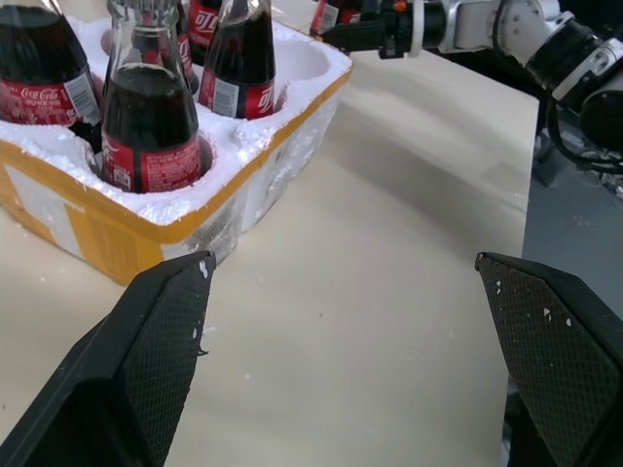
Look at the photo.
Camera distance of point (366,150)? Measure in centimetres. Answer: ~41.3 centimeters
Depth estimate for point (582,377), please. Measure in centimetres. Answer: ~6.3 centimeters
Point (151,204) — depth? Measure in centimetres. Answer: ~18.3 centimeters
